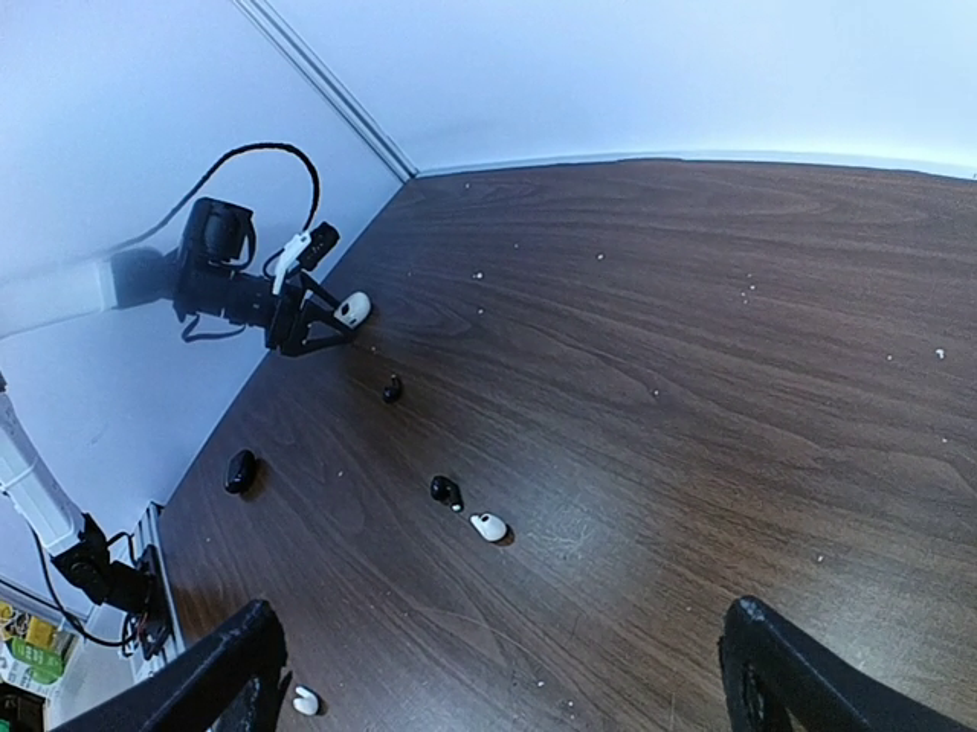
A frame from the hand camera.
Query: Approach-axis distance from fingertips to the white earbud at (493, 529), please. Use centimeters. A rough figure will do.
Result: 19 cm
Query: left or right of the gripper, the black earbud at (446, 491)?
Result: left
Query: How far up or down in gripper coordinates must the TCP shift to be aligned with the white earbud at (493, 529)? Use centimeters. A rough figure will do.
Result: 14 cm down
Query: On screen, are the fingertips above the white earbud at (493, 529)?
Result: no
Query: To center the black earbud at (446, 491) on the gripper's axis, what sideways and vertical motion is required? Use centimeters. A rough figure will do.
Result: 4 cm left and 15 cm down
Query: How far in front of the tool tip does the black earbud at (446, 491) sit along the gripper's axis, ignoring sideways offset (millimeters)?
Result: 237 mm
